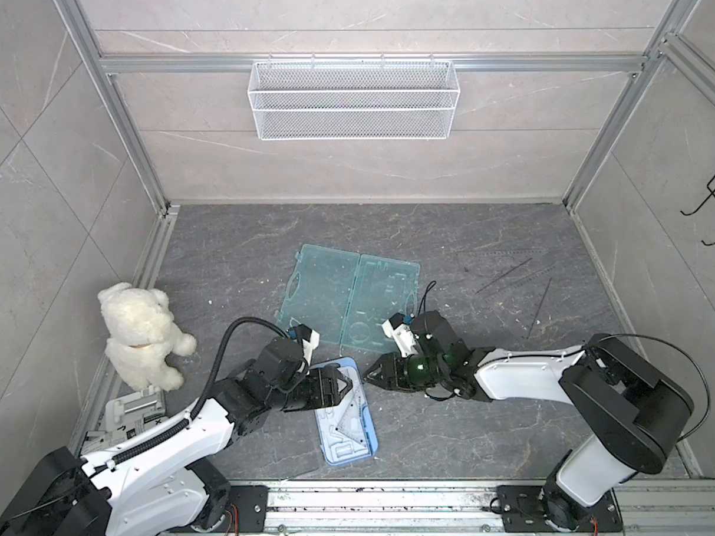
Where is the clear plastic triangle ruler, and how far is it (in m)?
(516, 296), 1.041 m
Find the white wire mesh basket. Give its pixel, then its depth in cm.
(384, 105), 90.1 cm
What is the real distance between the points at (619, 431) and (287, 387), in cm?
44.0
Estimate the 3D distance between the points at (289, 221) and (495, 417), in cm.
69.3
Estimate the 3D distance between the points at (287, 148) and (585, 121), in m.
0.75
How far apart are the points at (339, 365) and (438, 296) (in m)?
0.30
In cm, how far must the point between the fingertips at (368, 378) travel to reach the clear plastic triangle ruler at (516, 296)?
43.1
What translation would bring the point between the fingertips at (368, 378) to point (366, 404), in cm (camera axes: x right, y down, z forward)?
-0.4, 4.8, -1.7
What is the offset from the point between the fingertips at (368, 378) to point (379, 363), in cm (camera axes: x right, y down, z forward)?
1.9, -4.3, -4.4
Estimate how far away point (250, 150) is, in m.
1.14
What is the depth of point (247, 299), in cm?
103.2
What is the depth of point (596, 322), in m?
0.99
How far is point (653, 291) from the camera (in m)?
0.97
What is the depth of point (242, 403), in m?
0.61
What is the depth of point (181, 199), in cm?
126.4
